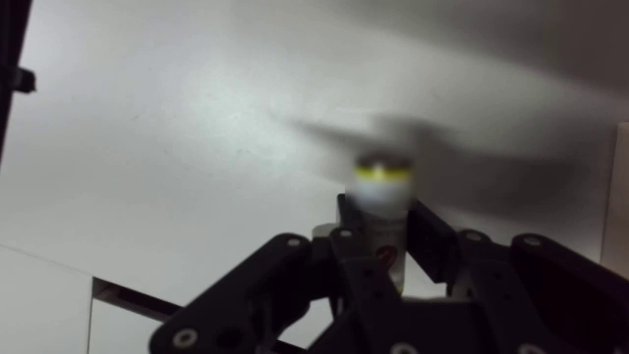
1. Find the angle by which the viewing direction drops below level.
About 72°
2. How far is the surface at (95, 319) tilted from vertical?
About 90°
